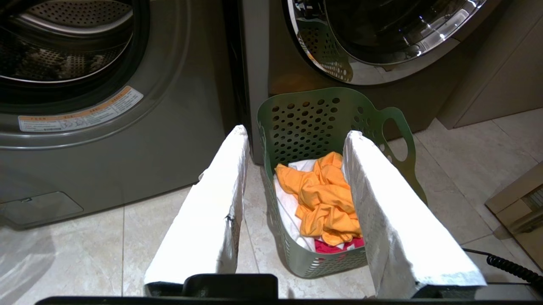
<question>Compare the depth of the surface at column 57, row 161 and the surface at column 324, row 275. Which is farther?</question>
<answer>The surface at column 324, row 275</answer>
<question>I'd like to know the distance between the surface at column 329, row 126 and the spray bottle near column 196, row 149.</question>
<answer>This image doesn't seem to have a spray bottle in it.</answer>
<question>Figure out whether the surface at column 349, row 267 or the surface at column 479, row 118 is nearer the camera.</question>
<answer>The surface at column 349, row 267</answer>
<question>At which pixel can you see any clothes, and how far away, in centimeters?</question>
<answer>column 324, row 203, 63.5 centimeters</answer>
